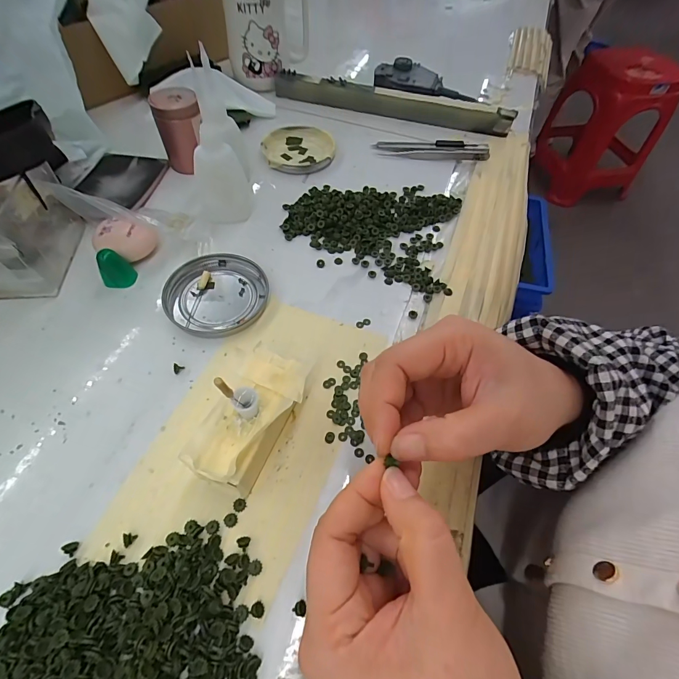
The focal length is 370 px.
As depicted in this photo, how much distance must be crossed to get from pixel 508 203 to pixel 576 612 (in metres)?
0.345

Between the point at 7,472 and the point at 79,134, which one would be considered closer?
the point at 7,472

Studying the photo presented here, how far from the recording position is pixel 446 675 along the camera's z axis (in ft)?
0.404

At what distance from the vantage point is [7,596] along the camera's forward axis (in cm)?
18.6

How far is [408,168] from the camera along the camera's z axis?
0.429 m

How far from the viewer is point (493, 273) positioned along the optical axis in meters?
0.321

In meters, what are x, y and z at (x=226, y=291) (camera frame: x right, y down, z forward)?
(-0.092, -0.039, 0.302)

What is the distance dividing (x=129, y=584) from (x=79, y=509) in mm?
54

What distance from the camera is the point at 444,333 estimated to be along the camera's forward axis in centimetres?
18.4

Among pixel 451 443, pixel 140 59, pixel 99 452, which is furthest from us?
pixel 140 59

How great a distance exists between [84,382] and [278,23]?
45.2 centimetres

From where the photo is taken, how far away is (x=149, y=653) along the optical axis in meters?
0.170

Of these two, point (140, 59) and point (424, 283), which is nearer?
point (424, 283)

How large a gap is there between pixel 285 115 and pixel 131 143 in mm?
201

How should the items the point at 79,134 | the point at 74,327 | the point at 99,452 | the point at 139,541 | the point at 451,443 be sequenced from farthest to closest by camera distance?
the point at 79,134 → the point at 74,327 → the point at 99,452 → the point at 139,541 → the point at 451,443

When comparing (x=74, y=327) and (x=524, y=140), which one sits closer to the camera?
(x=74, y=327)

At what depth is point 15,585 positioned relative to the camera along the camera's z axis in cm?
18.9

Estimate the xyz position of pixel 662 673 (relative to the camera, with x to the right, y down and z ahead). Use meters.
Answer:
(0.130, 0.135, 0.149)

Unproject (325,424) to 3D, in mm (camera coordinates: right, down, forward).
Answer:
(-9, 56, 244)

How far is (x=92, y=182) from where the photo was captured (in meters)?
0.362

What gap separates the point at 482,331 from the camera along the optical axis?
0.620 feet

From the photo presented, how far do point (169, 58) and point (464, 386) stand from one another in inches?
21.95

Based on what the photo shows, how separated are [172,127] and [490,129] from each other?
1.180ft
